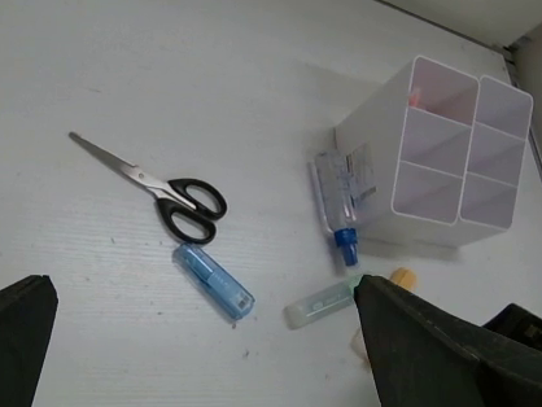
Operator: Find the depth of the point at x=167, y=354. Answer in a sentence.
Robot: The point at x=167, y=354 appears at a camera distance of 404 millimeters.
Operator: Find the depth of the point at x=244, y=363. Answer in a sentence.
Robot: The point at x=244, y=363 appears at a camera distance of 438 millimeters.
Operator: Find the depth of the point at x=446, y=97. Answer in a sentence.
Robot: The point at x=446, y=97 appears at a camera distance of 580 millimeters.
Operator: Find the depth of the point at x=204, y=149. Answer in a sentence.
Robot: The point at x=204, y=149 appears at a camera distance of 504 millimeters.
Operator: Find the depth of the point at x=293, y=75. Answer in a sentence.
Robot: The point at x=293, y=75 appears at a camera distance of 619 millimeters.
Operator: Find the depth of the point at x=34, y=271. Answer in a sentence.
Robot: The point at x=34, y=271 appears at a camera distance of 372 millimeters.
